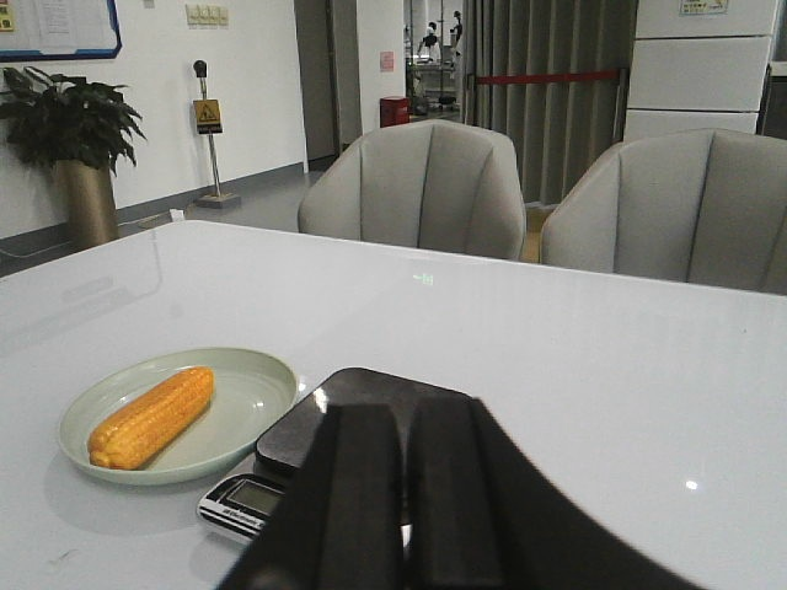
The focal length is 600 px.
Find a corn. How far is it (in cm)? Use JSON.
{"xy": [149, 423], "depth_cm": 48.0}
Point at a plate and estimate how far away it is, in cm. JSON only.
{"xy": [255, 392], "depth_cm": 57.5}
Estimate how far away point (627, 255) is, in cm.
111.9
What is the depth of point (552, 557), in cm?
6.6
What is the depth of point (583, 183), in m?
1.122
